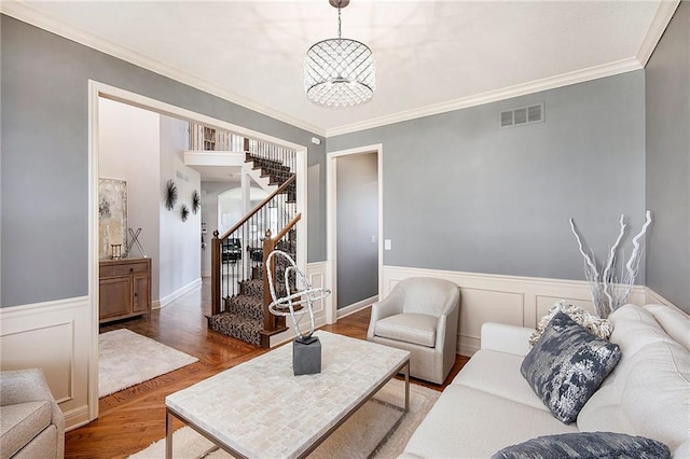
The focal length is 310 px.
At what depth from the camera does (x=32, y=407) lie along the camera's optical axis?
1470 mm

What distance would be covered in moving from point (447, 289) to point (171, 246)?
511 centimetres

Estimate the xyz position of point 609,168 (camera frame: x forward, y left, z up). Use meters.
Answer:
(2.67, -2.27, 0.52)

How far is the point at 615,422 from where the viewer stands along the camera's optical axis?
109cm

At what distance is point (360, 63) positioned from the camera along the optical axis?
1.81 meters

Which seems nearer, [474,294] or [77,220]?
[77,220]

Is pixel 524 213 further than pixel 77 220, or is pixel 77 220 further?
pixel 524 213

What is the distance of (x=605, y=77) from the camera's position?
2.68m

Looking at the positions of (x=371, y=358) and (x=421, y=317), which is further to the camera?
(x=421, y=317)

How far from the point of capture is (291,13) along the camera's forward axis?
6.52 ft

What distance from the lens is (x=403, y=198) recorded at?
381 cm

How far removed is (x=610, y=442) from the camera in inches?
28.5

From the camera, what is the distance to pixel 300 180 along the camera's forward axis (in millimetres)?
4141

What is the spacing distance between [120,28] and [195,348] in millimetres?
3055

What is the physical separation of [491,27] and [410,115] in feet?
5.28

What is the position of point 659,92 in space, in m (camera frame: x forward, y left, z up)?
(2.21, -2.23, 0.98)

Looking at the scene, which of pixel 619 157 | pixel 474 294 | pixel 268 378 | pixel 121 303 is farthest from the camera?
pixel 121 303

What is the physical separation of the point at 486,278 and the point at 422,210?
1.03 m

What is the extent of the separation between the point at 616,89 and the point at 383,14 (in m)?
2.18

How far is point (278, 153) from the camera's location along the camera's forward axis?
7.28 meters

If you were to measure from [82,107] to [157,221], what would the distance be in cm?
348

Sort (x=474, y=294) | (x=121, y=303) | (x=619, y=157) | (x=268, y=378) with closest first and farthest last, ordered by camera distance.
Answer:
(x=268, y=378), (x=619, y=157), (x=474, y=294), (x=121, y=303)

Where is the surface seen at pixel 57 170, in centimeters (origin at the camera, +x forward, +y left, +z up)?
(209, 193, 39)
